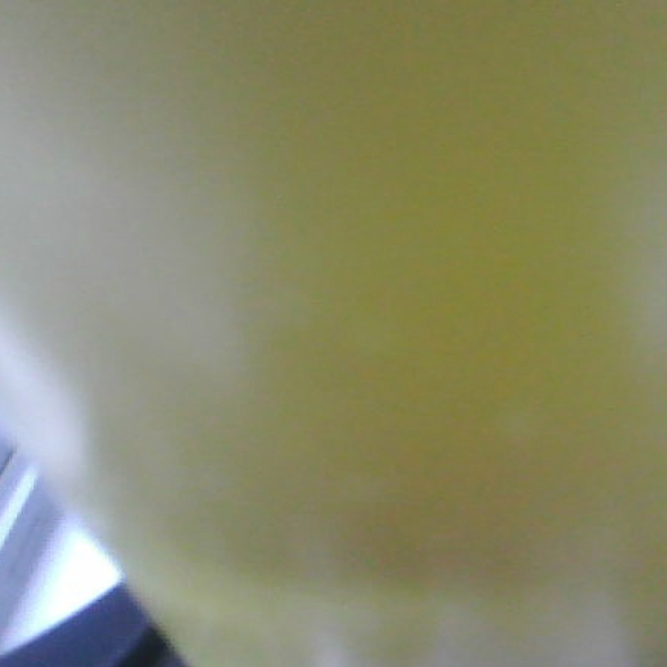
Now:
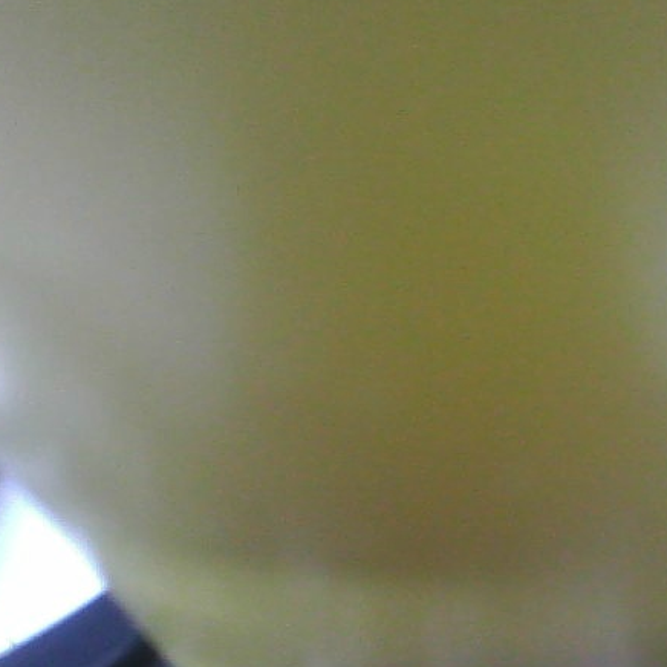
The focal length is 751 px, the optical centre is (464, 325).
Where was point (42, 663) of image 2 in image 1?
on the gripper
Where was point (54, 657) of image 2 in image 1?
on the gripper
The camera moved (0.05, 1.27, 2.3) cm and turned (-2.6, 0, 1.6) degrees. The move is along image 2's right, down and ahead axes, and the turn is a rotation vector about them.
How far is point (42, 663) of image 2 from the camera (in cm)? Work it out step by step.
Same point in image 1: it moves with the camera, so can't triangulate
Estimated depth: about 6.2 cm
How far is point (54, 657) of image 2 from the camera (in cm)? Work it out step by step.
Same point in image 1: it moves with the camera, so can't triangulate
Estimated depth: about 6.2 cm
